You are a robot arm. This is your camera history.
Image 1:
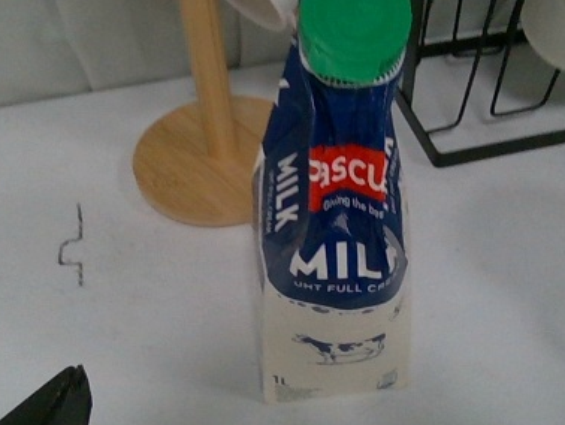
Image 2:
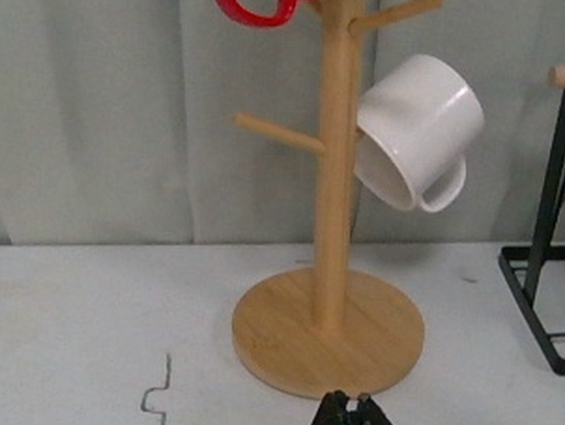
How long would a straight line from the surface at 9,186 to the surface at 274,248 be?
20.1 centimetres
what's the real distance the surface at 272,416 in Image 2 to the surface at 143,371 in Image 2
8.9 centimetres
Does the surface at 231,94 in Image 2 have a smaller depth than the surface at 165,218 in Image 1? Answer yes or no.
no
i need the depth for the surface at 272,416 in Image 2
43.0 centimetres
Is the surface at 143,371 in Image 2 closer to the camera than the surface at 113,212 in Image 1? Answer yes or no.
no
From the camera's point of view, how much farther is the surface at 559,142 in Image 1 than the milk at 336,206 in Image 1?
24.2 centimetres
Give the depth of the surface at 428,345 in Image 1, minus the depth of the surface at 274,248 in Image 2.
-26.7 centimetres
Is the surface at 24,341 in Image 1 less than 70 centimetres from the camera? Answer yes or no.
yes
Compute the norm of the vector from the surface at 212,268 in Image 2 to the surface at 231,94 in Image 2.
14.0 centimetres
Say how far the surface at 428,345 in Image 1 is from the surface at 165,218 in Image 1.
18.4 centimetres
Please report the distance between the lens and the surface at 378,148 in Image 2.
42.2 centimetres
